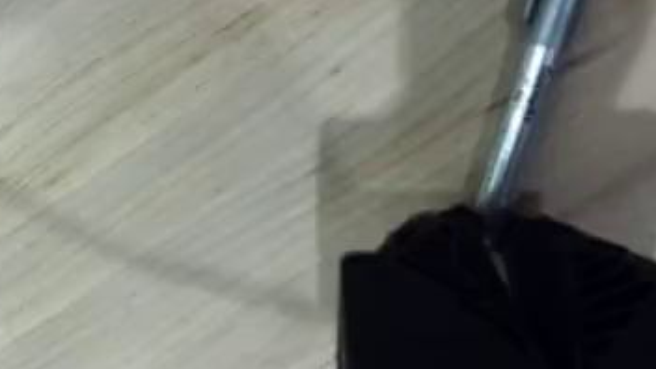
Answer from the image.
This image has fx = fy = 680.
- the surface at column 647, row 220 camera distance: 8 in
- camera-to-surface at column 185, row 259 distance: 9 in
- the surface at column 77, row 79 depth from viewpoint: 8 in
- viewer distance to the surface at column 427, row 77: 8 in
